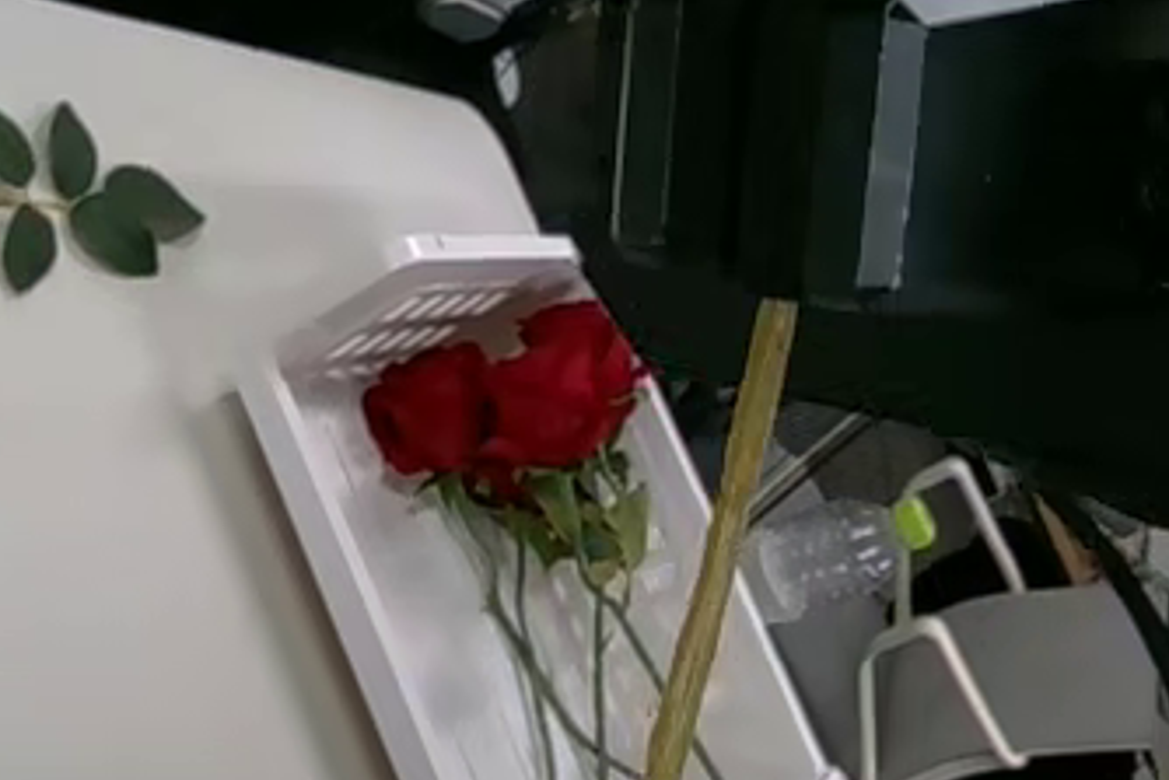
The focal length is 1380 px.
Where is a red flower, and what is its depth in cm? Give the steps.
Pixel: (435, 407)
Opposite edges: (427, 351), (427, 473)
Span in the image = 473 - 351 = 122 px
Actual span ≈ 6.6 cm
Depth = focal length × actual span / span in the image = 1380 × 6.6 / 122 = 74.7 cm
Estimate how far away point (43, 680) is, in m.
0.526
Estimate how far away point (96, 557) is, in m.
0.574
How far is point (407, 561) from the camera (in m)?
0.738
